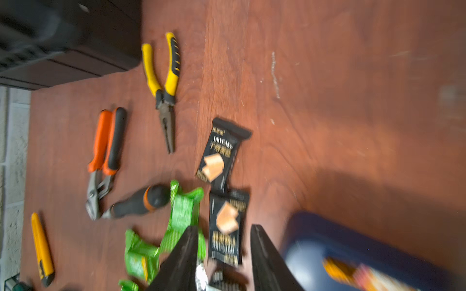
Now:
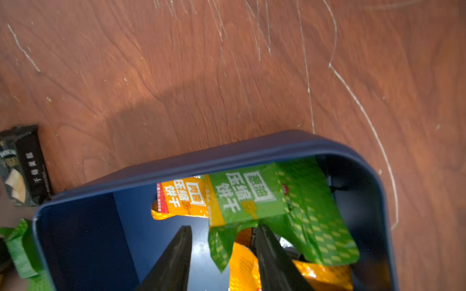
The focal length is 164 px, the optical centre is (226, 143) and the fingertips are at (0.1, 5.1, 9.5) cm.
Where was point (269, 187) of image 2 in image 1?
out of view
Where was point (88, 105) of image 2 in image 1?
[307, 148]
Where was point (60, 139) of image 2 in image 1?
[261, 152]
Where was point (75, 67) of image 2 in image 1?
[315, 115]
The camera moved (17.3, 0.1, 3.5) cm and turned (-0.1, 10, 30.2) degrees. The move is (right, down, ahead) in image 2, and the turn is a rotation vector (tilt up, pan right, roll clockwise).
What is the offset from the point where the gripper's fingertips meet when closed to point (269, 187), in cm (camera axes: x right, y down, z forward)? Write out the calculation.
Match in image 1: out of view, so can't triangulate
Depth ~ 8.8 cm
Right of the camera ~ 2.3 cm
Down from the camera ~ 2.2 cm
From the fingertips = (right, down, depth) - fingertips = (2.3, 2.2, 8.8) - (0.1, 5.1, 9.5) = (2.2, -2.9, -0.7) cm
Between the fingers? no
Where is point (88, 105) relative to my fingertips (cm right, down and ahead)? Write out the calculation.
Match in image 1: (307, 148)
Lens distortion: small
Corrected for the turn = (307, 148) rotated by (0.1, -10, -30.2) degrees = (267, 116)
Parallax in x = 267 - 88 = 179 px
Pixels from centre = 267 - 226 = 41 px
Depth = (focal length * move right - pixels from centre * move ahead) / parallax = (164 * 17.3 - 41 * 3.5) / 179 = (2837.2 - 143.5) / 179 = 2693.7 / 179 = 15.0 cm
Right of the camera ~ -12.7 cm
Down from the camera ~ -3.3 cm
From the fingertips = (right, down, depth) - fingertips = (-12.7, -3.3, 15.0) - (0.1, 5.1, 9.5) = (-12.8, -8.4, 5.5) cm
Between the fingers? no
